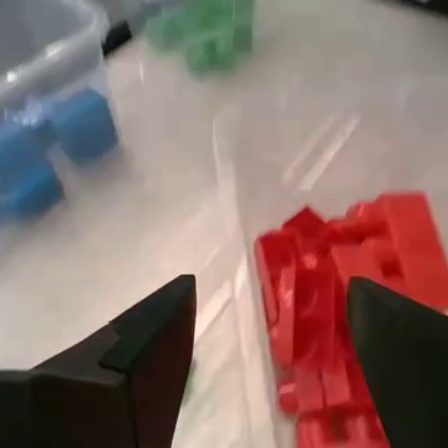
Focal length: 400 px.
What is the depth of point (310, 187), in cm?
42.9
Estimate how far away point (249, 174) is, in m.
0.444
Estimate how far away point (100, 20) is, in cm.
35.5
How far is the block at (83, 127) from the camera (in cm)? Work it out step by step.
True size: about 6.3 cm
Endpoints: (58, 140), (111, 114)
Apparent size = sqrt((111 - 58)^2 + (140 - 114)^2) = 59 px
Depth = focal length * true size / apparent size = 400 * 6.3 / 59 = 42.7 cm
